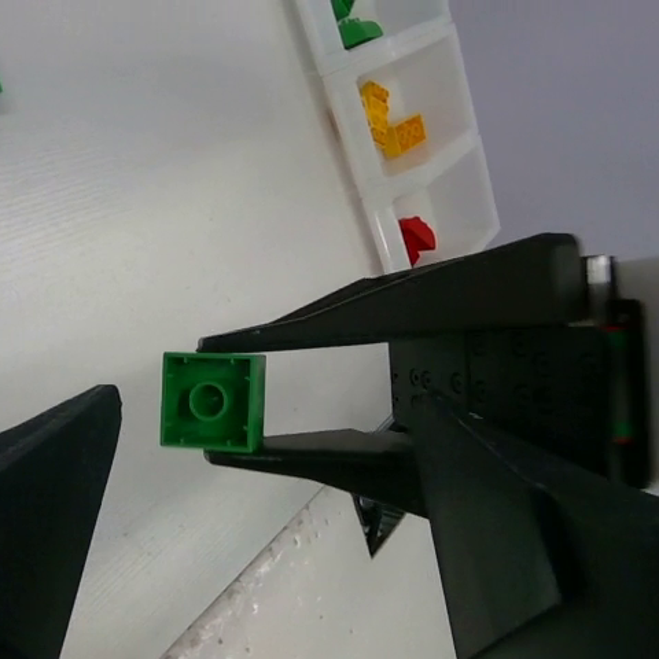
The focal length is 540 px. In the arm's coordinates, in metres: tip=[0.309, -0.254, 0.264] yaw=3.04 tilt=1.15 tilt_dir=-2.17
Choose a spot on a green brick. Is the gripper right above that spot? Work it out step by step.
Green brick: pixel (213, 401)
Spot straight below the gripper: (160, 392)
Error right in the image: about 0.014 m
Error up in the image: about -0.004 m
Image right, in the arm's axes = (cos(yaw), sin(yaw)) = (cos(3.04), sin(3.04)) = (-0.995, 0.101)
Image up, in the arm's axes = (-sin(yaw), cos(yaw)) = (-0.101, -0.995)
Move = error right * image right + error up * image up = 0.014 * (-0.995, 0.101) + (-0.004) * (-0.101, -0.995) = (-0.014, 0.005) m
Goal = tip + move = (0.309, -0.254) + (-0.014, 0.005) = (0.295, -0.249) m
Length of the move = sqrt((-0.014)^2 + 0.005^2) = 0.015 m
Lined up (within 0.02 m)? 0.015 < 0.02, so yes
